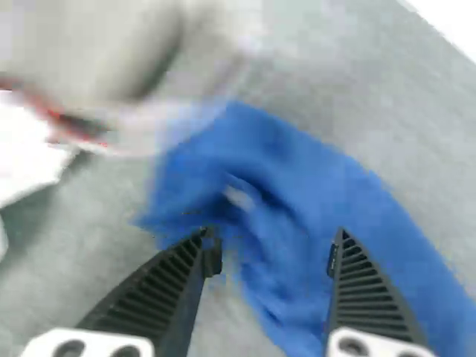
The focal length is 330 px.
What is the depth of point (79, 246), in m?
0.236
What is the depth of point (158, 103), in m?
0.254
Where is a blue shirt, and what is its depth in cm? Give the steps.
Pixel: (297, 201)
Endpoints: (261, 324), (381, 181)
Span in the image = sqrt((381 - 261)**2 + (324 - 181)**2) = 187 px
Physical span ~ 14.0 cm
Depth = focal length * physical span / span in the image = 330 * 14.0 / 187 = 24.7 cm
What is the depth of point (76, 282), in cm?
23.2
